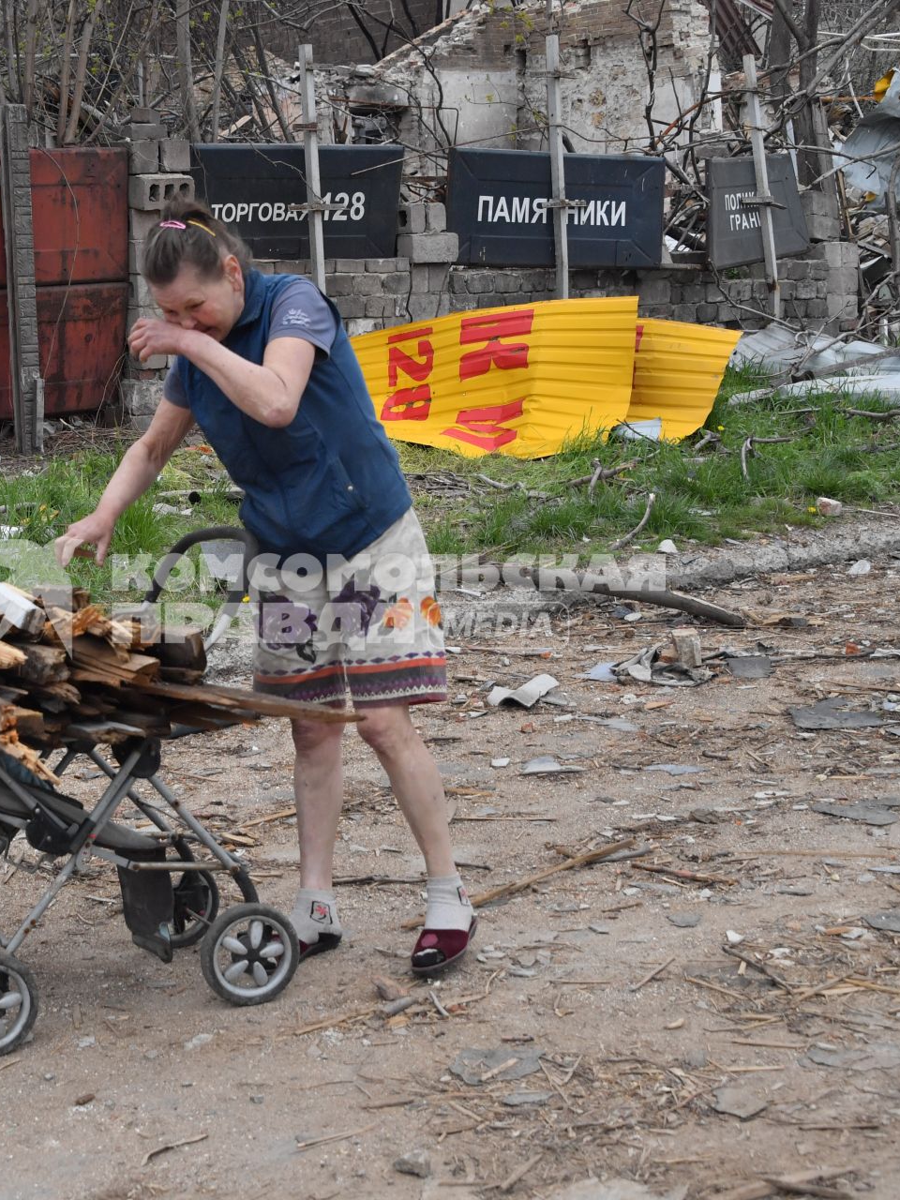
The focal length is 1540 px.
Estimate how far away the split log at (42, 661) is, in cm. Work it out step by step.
Edges: (16, 672), (69, 672)
Real size ≈ 11.5 cm
Size in the image = 69 − 16 = 53 px
Distance = focal length × real size / size in the image = 1540 × 11.5 / 53 = 334.2 cm
